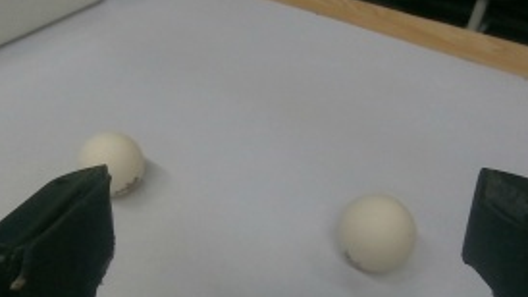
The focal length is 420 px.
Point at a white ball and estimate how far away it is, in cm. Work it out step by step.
Position in the image: (374, 228)
Opposite edges: (349, 205), (403, 260)
Span in the image = √((403 - 349)² + (260 - 205)²) = 77 px
Real span ≈ 3.7 cm
Depth = focal length × real span / span in the image = 420 × 3.7 / 77 = 20.2 cm
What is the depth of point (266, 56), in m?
0.382
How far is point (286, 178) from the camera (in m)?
0.277
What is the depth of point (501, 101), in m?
0.328
